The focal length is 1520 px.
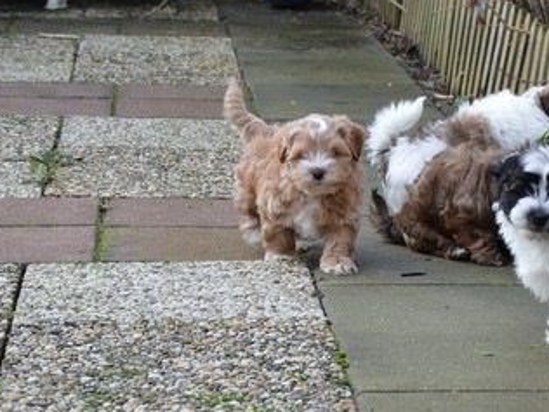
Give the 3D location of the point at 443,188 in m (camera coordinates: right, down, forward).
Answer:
(0.68, -0.07, 6.04)

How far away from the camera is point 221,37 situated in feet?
36.7

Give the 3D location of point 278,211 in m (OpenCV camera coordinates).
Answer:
(0.02, 0.02, 5.77)

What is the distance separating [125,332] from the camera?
4957mm

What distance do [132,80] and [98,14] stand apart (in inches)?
105

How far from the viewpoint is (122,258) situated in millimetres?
5847

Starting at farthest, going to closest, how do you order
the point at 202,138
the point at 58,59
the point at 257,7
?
1. the point at 257,7
2. the point at 58,59
3. the point at 202,138

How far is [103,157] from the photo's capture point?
24.7 ft

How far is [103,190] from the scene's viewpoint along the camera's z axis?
22.7ft

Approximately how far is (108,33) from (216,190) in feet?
14.4

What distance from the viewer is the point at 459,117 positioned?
21.0ft

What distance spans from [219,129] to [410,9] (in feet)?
10.4

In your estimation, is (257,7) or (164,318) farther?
(257,7)

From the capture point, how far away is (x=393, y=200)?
6395 mm

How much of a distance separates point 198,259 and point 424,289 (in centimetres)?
90

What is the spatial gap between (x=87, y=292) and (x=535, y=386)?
66.7 inches

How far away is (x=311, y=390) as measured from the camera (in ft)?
14.7

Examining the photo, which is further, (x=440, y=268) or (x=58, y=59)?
(x=58, y=59)

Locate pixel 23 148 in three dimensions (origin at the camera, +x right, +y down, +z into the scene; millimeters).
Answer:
(-1260, -287, 7648)

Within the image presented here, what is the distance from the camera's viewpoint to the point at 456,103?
8152 millimetres

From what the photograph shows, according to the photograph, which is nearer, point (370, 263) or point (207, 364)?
point (207, 364)

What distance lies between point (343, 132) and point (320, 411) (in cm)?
170

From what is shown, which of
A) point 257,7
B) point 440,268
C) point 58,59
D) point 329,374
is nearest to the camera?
point 329,374
